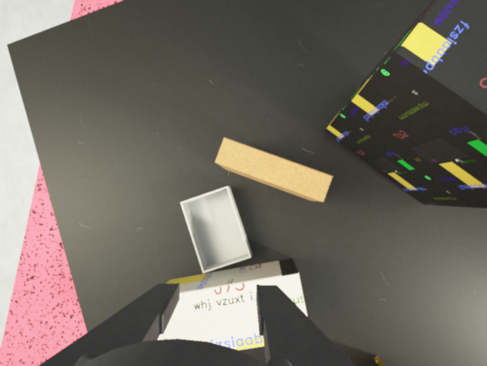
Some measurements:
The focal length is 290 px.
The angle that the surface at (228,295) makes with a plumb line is 90 deg.
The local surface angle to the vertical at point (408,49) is 90 deg.
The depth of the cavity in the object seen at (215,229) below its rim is 1.5cm.
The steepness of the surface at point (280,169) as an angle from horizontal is 0 deg.
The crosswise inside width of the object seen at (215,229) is 4.1cm.
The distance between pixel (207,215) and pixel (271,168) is 9.1cm.
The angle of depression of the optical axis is 85 deg.
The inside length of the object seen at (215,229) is 6.1cm.
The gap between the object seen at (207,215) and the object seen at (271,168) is 1.3cm.
